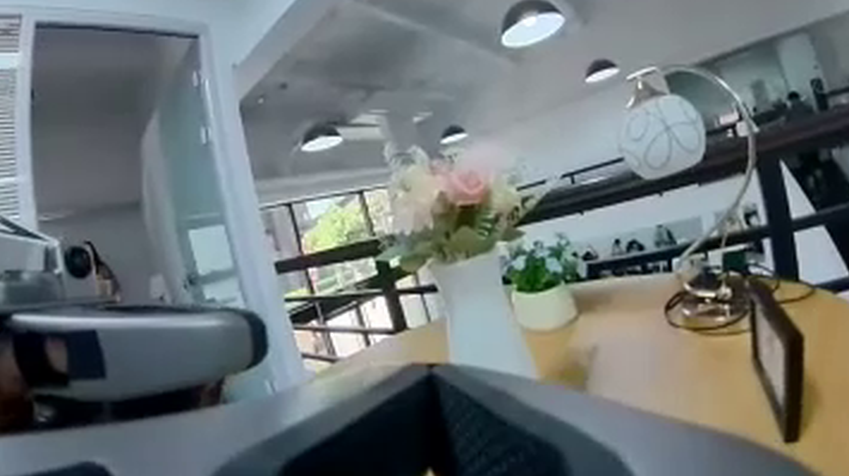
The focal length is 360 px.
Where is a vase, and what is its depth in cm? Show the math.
Position in the image: (481, 316)
Endpoints: (448, 327), (513, 312)
Span in the image = √((513 - 448)² + (327 - 312)²) = 67 px
Physical span ≈ 6.1 cm
Distance from the camera = focal length × physical span / span in the image = 360 × 6.1 / 67 = 32.8 cm
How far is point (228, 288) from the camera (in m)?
1.700
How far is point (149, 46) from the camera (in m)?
1.565
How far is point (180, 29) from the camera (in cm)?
156.3
